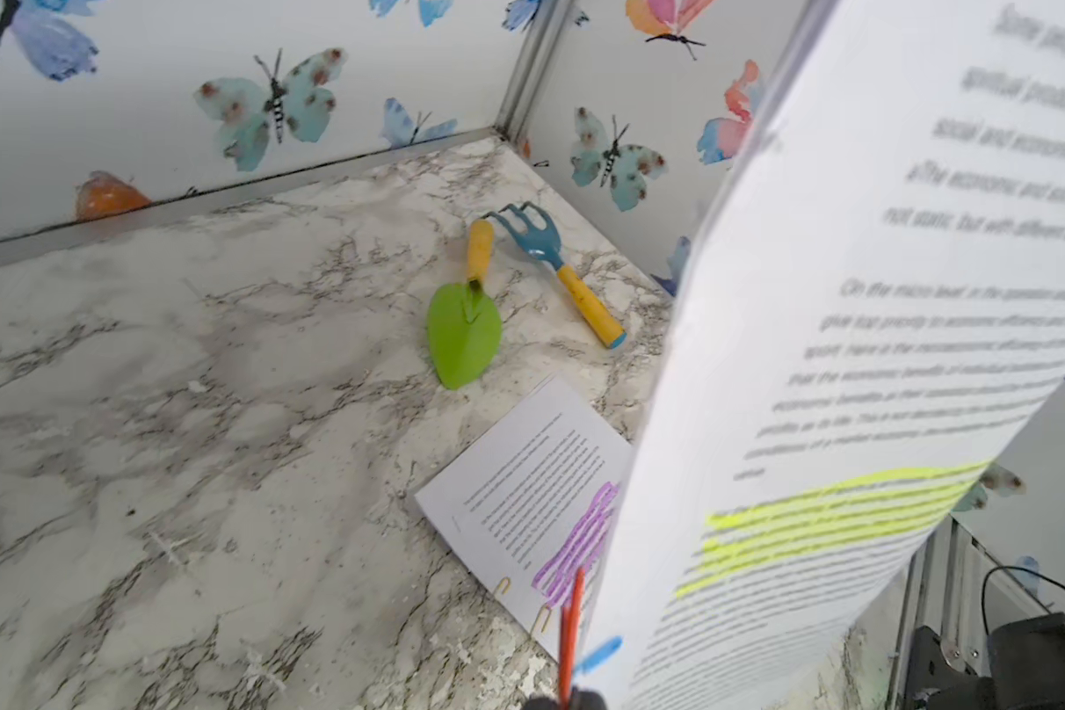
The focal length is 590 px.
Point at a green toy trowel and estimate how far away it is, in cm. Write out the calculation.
Location: (462, 322)
Opposite edges: (430, 307), (494, 302)
Apparent size = √((494 − 430)² + (307 − 302)²) = 64 px
Real size ≈ 6.2 cm
Distance from the camera = focal length × real size / apparent size = 590 × 6.2 / 64 = 57.2 cm
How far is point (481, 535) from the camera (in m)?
0.44
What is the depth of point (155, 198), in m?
0.51
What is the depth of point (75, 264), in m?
0.43
